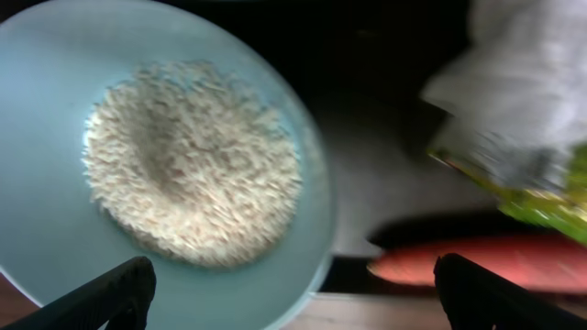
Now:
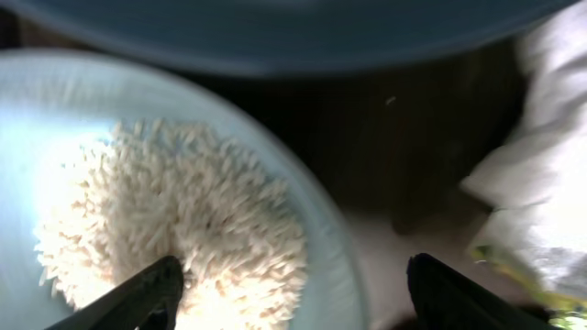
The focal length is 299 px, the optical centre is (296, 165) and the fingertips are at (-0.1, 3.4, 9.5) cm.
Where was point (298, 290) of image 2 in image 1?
[294, 199]
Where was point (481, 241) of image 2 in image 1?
[437, 148]
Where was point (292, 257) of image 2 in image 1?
[287, 172]
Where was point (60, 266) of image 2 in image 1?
[105, 186]
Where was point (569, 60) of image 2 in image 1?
out of view
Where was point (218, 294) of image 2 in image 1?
[228, 202]
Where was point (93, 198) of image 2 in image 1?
[123, 129]
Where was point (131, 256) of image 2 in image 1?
[159, 172]
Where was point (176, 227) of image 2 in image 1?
[191, 149]
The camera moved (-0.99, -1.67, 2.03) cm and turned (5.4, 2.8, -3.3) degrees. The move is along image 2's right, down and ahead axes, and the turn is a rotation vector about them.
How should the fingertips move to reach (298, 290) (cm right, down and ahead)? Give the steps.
Same point in image 1: (294, 199)
Lens distortion: small
Without the rotation = (294, 199) rotated by (-5.4, -2.8, 3.3) degrees = (276, 227)
Disparity in y = 227 - 290 = -63 px
Pixels from centre = 227 - 165 = 62 px
Depth = (focal length * move down - pixels from centre * move ahead) / disparity = (299 * (-1.67) - 62 * 2.03) / (-63) = (-499.33 - 125.86) / (-63) = -625.19 / (-63) = 9.9 cm
Right of the camera = (x - centre x) * depth / focal length = (298 - 296) * 9.9 / 299 = 0.1 cm
Down from the camera = (y - centre y) * depth / focal length = (290 - 165) * 9.9 / 299 = 4.1 cm
Offset = (right, down, depth) - fingertips = (0.1, 4.1, 9.9) - (-0.1, 3.4, 9.5) = (0.2, 0.7, 0.4) cm
Between the fingers? yes
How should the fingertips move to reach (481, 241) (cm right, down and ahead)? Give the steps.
Same point in image 1: (437, 148)
Lens distortion: small
Without the rotation = (437, 148) rotated by (-5.4, -2.8, 3.3) degrees = (419, 184)
Disparity in x = 419 - 481 = -62 px
Pixels from centre = 419 - 296 = 123 px
Depth = (focal length * move right - pixels from centre * move ahead) / disparity = (299 * (-0.99) - 123 * 2.03) / (-62) = (-296.01 - 249.69) / (-62) = -545.7 / (-62) = 8.8 cm
Right of the camera = (x - centre x) * depth / focal length = (481 - 296) * 8.8 / 299 = 5.4 cm
Down from the camera = (y - centre y) * depth / focal length = (241 - 165) * 8.8 / 299 = 2.2 cm
Offset = (right, down, depth) - fingertips = (5.4, 2.2, 8.8) - (-0.1, 3.4, 9.5) = (5.5, -1.2, -0.7) cm
Between the fingers? no
